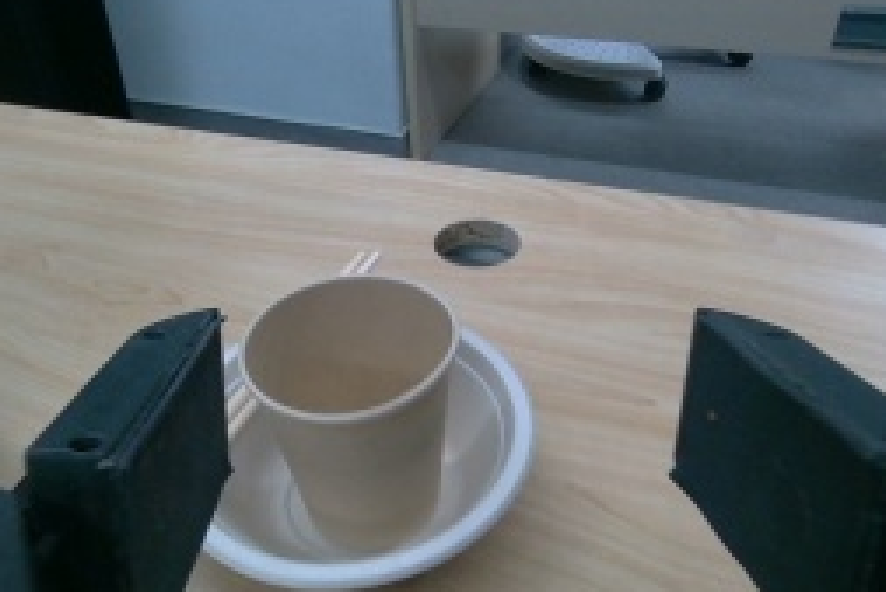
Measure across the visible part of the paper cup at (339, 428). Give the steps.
Actual size ~ 9.5 cm
Edges: (326, 537), (358, 279)
Size in pixels = sqrt((358 - 326)**2 + (537 - 279)**2) = 260 px
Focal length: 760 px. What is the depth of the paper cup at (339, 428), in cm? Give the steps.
Distance = focal length * actual size / size in pixels = 760 * 9.5 / 260 = 27.8 cm
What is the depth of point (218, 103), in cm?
190.7
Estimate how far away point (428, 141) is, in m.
1.806
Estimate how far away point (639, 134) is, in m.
1.820
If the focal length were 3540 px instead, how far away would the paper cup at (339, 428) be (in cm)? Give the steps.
Distance = focal length * actual size / size in pixels = 3540 * 9.5 / 260 = 129.3 cm
